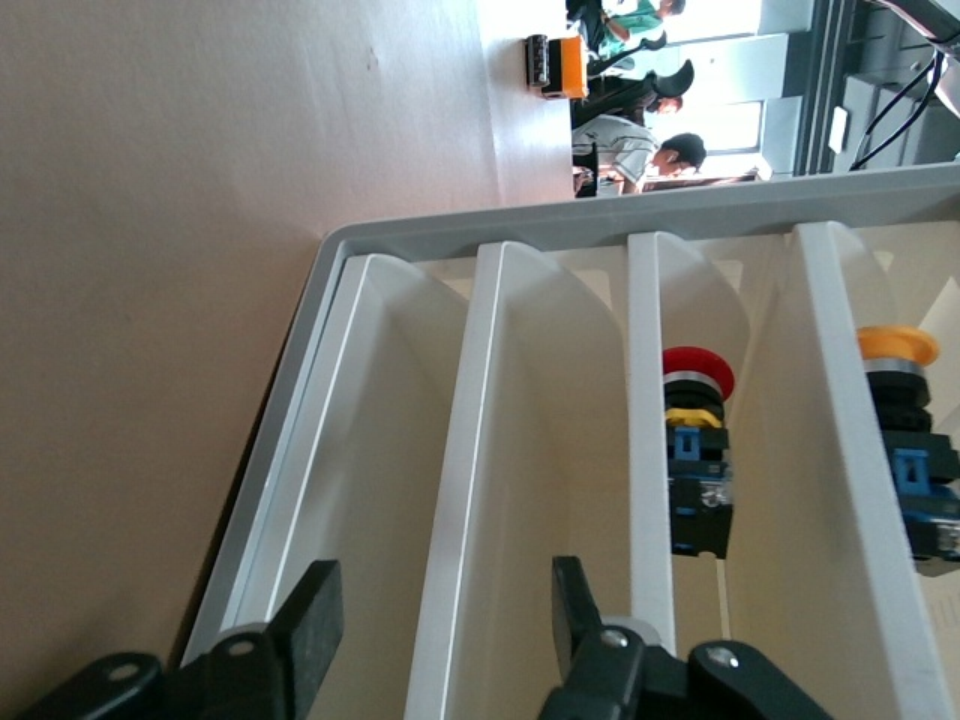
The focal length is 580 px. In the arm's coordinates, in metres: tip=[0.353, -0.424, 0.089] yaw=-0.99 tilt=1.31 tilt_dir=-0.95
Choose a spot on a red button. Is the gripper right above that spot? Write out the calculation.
Red button: pixel (695, 450)
Going straight down, the gripper lands at: (161, 556)
Gap right in the image ≈ 0.061 m
Gap up in the image ≈ 0.029 m
Image right, in the arm's axes = (cos(yaw), sin(yaw)) = (cos(-0.99), sin(-0.99)) = (0.549, -0.836)
Image up, in the arm's axes = (-sin(yaw), cos(yaw)) = (0.836, 0.549)
Move = gap right * image right + gap up * image up = 0.061 * (0.549, -0.836) + 0.029 * (0.836, 0.549) = (0.058, -0.035) m
Goal = tip + move = (0.353, -0.424) + (0.058, -0.035) = (0.411, -0.459) m
Distance to move = sqrt(0.058^2 + (-0.035)^2) = 0.068 m
Lined up (within 0.02 m)? 0.068 >= 0.02, so no
